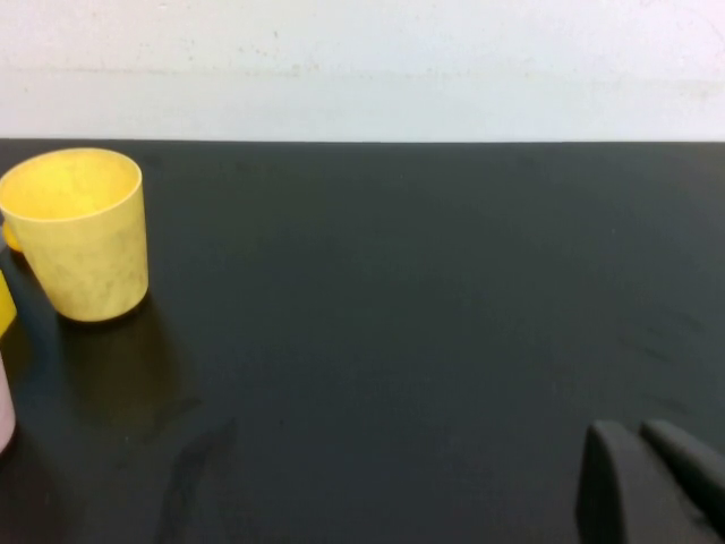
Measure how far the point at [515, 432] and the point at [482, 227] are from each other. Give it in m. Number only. 0.192
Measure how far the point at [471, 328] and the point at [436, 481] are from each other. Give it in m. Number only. 0.120
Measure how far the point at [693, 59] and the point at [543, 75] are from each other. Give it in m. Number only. 0.138
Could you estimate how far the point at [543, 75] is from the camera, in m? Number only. 0.638
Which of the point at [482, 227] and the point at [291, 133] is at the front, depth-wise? point at [482, 227]
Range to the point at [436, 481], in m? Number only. 0.364
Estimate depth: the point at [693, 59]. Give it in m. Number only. 0.635
